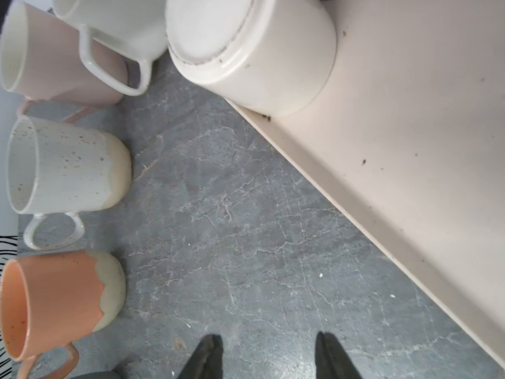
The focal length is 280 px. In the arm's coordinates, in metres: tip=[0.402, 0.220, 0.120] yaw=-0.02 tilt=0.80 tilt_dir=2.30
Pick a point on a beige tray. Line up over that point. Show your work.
Beige tray: pixel (486, 136)
Going straight down, the gripper lands at: (360, 282)
Error right in the picture ≈ 0.069 m
Error up in the picture ≈ 0.078 m
Picture right, in the arm's axes = (cos(yaw), sin(yaw)) = (cos(-0.02), sin(-0.02)) = (1.000, -0.020)
Picture up, in the arm's axes = (-sin(yaw), cos(yaw)) = (0.020, 1.000)
Move = error right × picture right + error up × picture up = 0.069 × (1.000, -0.020) + 0.078 × (0.020, 1.000) = (0.071, 0.077) m
New position = tip + move = (0.402, 0.220) + (0.071, 0.077) = (0.473, 0.297) m
Length of the move = √(0.071² + 0.077²) = 0.105 m
Already lined up (within 0.02 m)? 0.105 ≥ 0.02, so no
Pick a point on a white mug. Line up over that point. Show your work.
White mug: pixel (68, 162)
Going straight down, the gripper lands at: (360, 282)
Error right in the picture ≈ -0.251 m
Error up in the picture ≈ 0.087 m
Picture right, in the arm's axes = (cos(yaw), sin(yaw)) = (cos(-0.02), sin(-0.02)) = (1.000, -0.020)
Picture up, in the arm's axes = (-sin(yaw), cos(yaw)) = (0.020, 1.000)
Move = error right × picture right + error up × picture up = -0.251 × (1.000, -0.020) + 0.087 × (0.020, 1.000) = (-0.249, 0.092) m
New position = tip + move = (0.402, 0.220) + (-0.249, 0.092) = (0.153, 0.312) m
Length of the move = √((-0.249)² + 0.092²) = 0.265 m
Already lined up (within 0.02 m)? 0.265 ≥ 0.02, so no
